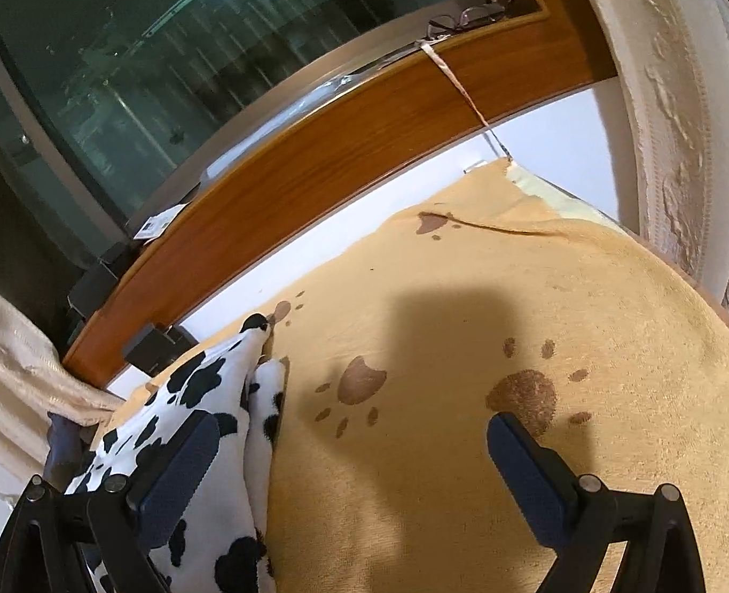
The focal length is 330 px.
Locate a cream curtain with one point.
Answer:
(695, 118)

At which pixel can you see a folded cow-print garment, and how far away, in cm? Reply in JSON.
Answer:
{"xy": [220, 482], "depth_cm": 18.2}

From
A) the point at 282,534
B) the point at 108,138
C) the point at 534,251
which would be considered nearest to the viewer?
the point at 282,534

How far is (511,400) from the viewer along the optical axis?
15.3 cm

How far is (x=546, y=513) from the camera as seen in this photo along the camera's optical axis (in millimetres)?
62

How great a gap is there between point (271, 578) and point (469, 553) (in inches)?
4.72

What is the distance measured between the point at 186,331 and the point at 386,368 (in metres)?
0.395

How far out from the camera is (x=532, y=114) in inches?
12.35

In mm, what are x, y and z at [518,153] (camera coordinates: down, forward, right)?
(-174, 344, 189)

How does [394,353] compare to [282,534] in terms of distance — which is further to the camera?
[394,353]

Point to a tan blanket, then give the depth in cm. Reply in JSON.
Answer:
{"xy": [481, 503], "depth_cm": 12.2}

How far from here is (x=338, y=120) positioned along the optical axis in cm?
32.5

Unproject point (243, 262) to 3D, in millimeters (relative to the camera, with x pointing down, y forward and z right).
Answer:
(-47, 418, -161)

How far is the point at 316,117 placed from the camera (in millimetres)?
319

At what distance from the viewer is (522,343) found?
0.174m

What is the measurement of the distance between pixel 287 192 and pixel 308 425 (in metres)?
0.266

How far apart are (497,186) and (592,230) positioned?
13.2cm

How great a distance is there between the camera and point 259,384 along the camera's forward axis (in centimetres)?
27.2

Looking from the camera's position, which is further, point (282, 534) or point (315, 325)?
point (315, 325)

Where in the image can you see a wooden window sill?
[295, 166]

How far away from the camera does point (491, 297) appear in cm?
21.5
